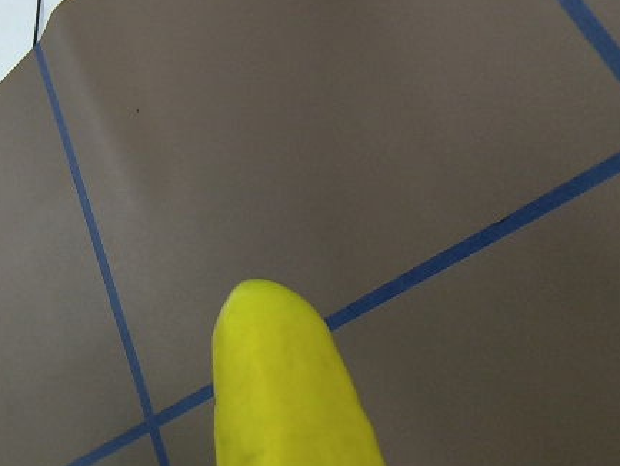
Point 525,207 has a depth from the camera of 39.0 centimetres.
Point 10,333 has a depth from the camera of 61.6 centimetres.
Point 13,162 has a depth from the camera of 64.9 centimetres.
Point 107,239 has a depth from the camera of 56.4 centimetres.
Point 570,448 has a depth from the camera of 36.0 centimetres.
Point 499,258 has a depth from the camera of 39.3 centimetres.
